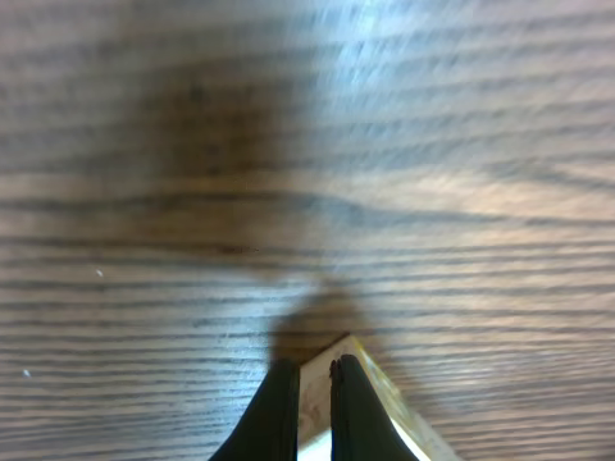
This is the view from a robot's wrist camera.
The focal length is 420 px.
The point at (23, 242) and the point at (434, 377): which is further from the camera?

The point at (434, 377)

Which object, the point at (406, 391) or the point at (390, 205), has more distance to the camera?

The point at (406, 391)

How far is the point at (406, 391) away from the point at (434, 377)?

About 1.0 cm

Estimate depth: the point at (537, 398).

About 13.9 cm

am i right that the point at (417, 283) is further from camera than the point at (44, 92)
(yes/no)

Yes

